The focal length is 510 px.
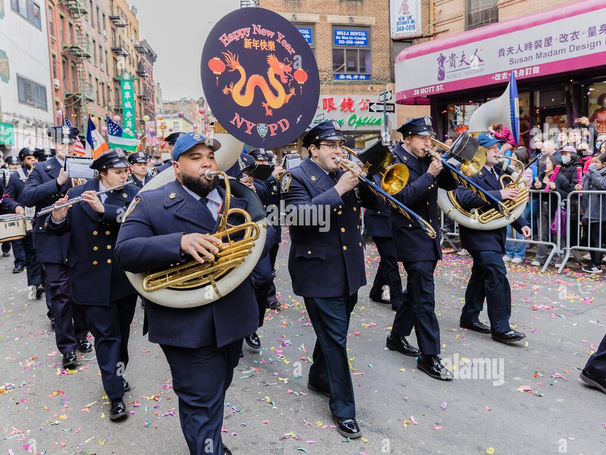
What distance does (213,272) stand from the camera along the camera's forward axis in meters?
2.88

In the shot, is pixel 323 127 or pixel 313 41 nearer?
pixel 323 127

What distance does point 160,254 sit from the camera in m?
2.74

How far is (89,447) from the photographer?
3.72m

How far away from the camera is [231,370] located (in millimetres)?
3206

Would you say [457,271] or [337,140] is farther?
[457,271]

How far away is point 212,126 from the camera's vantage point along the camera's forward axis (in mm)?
3501

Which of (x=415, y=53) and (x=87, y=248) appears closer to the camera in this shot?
(x=87, y=248)

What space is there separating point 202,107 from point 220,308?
7.31 feet

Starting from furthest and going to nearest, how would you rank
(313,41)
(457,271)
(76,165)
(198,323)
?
1. (313,41)
2. (457,271)
3. (76,165)
4. (198,323)

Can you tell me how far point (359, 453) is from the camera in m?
3.50

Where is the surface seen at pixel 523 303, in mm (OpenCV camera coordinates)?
(3108, 1065, 7147)

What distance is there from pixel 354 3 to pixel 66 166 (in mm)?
21041

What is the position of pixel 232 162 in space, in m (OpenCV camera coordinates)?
(-0.48, -0.44, 3.45)

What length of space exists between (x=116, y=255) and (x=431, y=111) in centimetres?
1554

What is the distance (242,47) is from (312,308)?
1.97 m

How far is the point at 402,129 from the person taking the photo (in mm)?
5043

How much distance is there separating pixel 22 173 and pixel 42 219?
438 centimetres

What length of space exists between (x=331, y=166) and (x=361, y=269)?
85 centimetres

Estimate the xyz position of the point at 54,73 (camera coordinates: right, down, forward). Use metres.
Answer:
(-15.74, -9.73, 32.34)

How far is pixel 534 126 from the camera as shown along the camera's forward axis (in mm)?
13834

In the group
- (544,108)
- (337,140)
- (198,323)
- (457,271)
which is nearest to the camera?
(198,323)

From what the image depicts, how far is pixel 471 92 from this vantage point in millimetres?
15167
